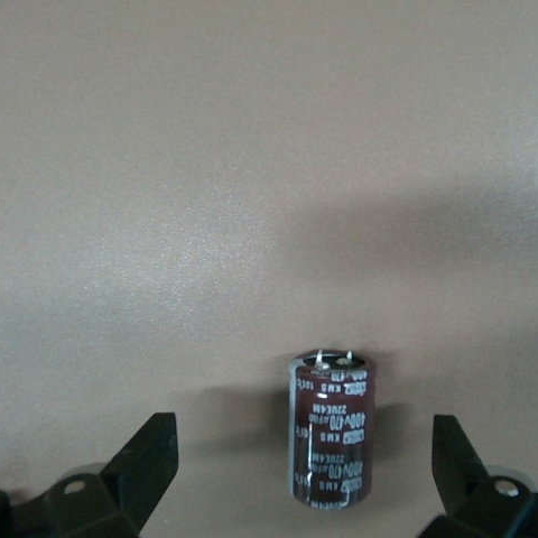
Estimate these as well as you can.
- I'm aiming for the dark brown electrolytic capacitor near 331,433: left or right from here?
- Right for the dark brown electrolytic capacitor near 331,433.
